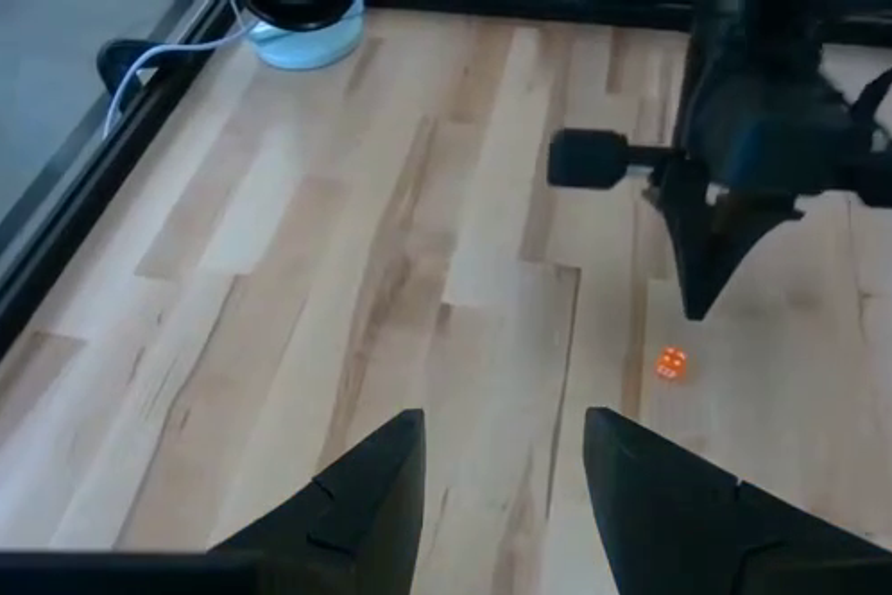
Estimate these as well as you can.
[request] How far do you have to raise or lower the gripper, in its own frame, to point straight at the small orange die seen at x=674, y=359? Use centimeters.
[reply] You'd move 8.2 centimeters down.
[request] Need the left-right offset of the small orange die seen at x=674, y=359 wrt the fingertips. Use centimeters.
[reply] Just about 12.2 centimeters right.
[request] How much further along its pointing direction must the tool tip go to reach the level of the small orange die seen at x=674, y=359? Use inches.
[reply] 8.9 inches from the fingertips.
